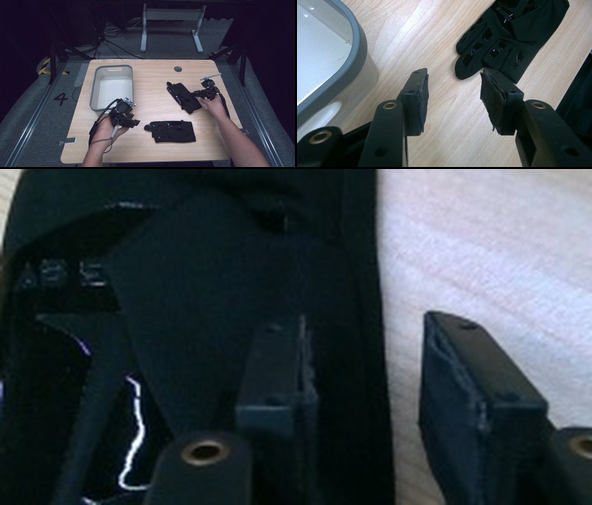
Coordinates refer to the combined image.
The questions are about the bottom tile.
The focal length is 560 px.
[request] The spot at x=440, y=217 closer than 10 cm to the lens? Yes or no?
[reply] no
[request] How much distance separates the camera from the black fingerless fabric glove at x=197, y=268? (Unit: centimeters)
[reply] Roughly 13.0 cm.
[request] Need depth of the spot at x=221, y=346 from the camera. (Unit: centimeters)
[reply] 11.4 cm, roughly.
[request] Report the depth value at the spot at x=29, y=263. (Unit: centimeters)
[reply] Estimated at 14.3 cm.
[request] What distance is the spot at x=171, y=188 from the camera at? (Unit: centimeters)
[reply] Depth: 13.7 cm.
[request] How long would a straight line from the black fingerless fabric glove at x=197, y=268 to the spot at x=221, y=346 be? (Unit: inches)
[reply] Around 1.0 in.
